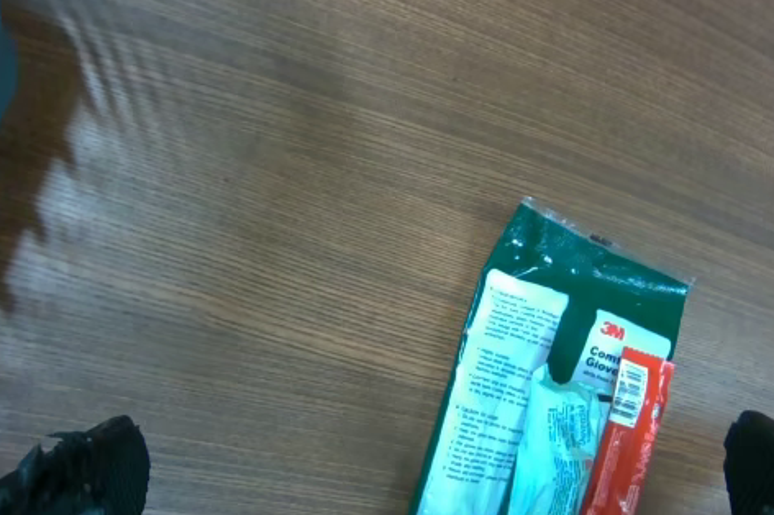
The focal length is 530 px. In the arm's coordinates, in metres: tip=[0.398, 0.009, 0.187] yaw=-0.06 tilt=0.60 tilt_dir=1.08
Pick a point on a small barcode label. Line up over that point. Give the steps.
Small barcode label: pixel (632, 384)
Spot straight below the gripper: (345, 347)
Gap right in the image ≈ 0.144 m
Gap up in the image ≈ -0.018 m
Image right, in the arm's axes = (cos(yaw), sin(yaw)) = (cos(-0.06), sin(-0.06)) = (0.998, -0.060)
Image up, in the arm's axes = (-sin(yaw), cos(yaw)) = (0.060, 0.998)
Move = gap right × image right + gap up × image up = 0.144 × (0.998, -0.060) + (-0.018) × (0.060, 0.998) = (0.143, -0.027) m
Target = tip + move = (0.398, 0.009) + (0.143, -0.027) = (0.541, -0.018) m
Distance to move = √(0.143² + (-0.027)²) = 0.146 m
Lined up to begin with (within 0.02 m)? 0.146 ≥ 0.02, so no
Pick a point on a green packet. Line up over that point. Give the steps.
Green packet: pixel (573, 302)
Spot straight below the gripper: (345, 347)
Gap right in the image ≈ 0.131 m
Gap up in the image ≈ 0.024 m
Image right, in the arm's axes = (cos(yaw), sin(yaw)) = (cos(-0.06), sin(-0.06)) = (0.998, -0.060)
Image up, in the arm's axes = (-sin(yaw), cos(yaw)) = (0.060, 0.998)
Move = gap right × image right + gap up × image up = 0.131 × (0.998, -0.060) + 0.024 × (0.060, 0.998) = (0.132, 0.016) m
Target = tip + move = (0.398, 0.009) + (0.132, 0.016) = (0.530, 0.025) m
Distance to move = √(0.132² + 0.016²) = 0.133 m
Lined up to begin with (within 0.02 m)? 0.133 ≥ 0.02, so no
